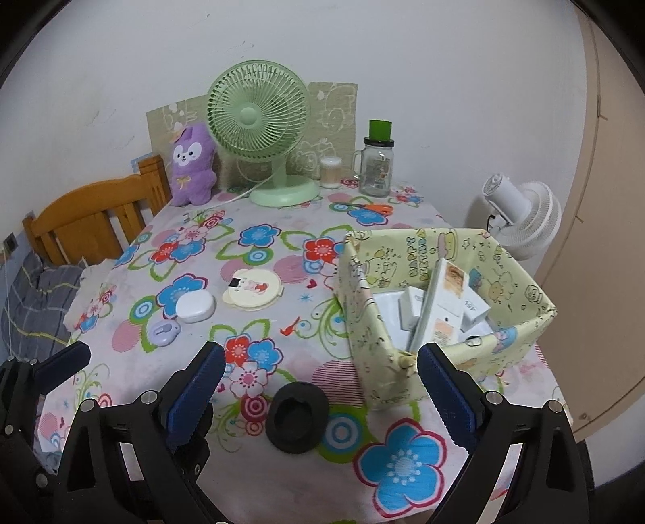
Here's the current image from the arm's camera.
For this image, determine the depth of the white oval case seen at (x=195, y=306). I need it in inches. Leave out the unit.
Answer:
11.2
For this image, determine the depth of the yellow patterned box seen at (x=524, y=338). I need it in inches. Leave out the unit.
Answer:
6.1
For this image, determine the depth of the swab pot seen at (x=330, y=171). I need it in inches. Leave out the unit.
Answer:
23.1
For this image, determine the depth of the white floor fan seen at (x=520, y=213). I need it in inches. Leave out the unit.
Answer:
21.7
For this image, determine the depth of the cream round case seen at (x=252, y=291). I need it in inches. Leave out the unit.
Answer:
12.5
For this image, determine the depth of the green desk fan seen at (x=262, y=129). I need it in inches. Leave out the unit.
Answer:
15.2
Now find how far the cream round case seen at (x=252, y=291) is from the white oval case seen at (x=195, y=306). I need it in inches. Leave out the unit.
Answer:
3.1
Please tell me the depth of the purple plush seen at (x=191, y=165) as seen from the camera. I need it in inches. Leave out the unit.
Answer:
20.2
